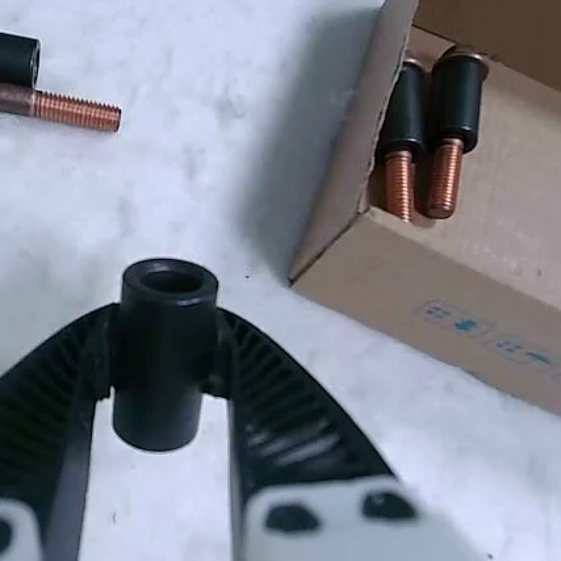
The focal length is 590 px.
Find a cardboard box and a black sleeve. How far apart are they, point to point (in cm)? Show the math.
Cardboard box: at (456, 287), depth ≈ 15.0 cm
Black sleeve: at (164, 351), depth ≈ 11.8 cm
Gap in the image plane ≈ 7.3 cm
Depth gap = 15.0 - 11.8 = 3.2 cm
Distance = √(gap in the image plane² + depth gap²) = √(7.3² + 3.2²) = 8.0 cm
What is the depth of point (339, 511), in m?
0.075
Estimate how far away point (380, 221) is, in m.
0.143
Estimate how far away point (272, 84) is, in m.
0.233
